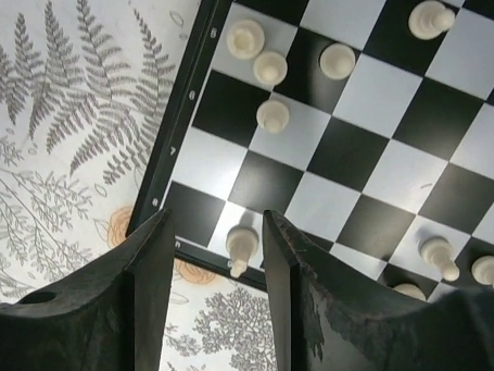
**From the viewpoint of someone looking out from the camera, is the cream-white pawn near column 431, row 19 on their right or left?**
Right.

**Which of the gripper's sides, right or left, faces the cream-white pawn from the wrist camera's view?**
Right.

